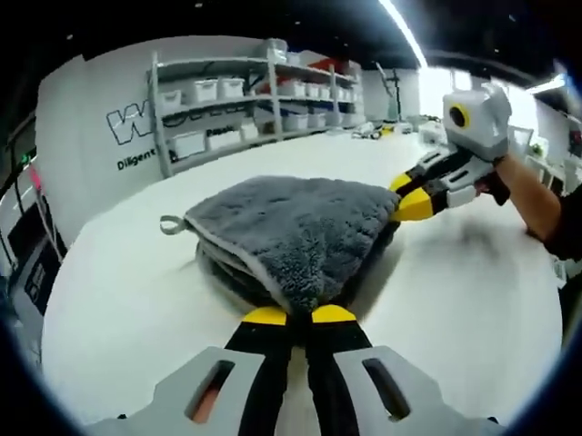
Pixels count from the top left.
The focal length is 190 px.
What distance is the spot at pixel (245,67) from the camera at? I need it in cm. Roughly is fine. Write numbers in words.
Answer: Two hundred two centimetres.
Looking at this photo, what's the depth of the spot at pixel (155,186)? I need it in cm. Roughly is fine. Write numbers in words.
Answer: Sixty-five centimetres.
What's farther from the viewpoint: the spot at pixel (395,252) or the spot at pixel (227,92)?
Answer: The spot at pixel (227,92).
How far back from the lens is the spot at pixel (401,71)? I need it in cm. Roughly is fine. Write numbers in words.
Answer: Three hundred seventy-seven centimetres.
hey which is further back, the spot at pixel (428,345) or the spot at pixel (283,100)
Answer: The spot at pixel (283,100).
